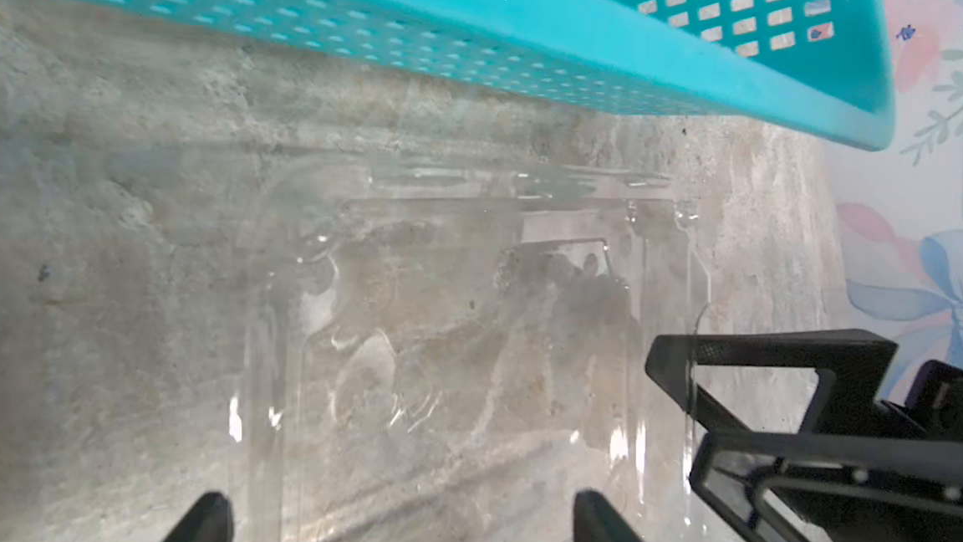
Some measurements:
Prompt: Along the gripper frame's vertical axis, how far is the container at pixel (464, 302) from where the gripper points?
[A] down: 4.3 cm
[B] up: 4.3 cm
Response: A

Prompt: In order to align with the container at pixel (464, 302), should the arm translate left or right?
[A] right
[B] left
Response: A

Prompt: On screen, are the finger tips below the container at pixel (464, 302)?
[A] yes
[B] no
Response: A

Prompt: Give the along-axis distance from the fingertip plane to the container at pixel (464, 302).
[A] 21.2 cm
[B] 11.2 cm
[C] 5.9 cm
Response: B

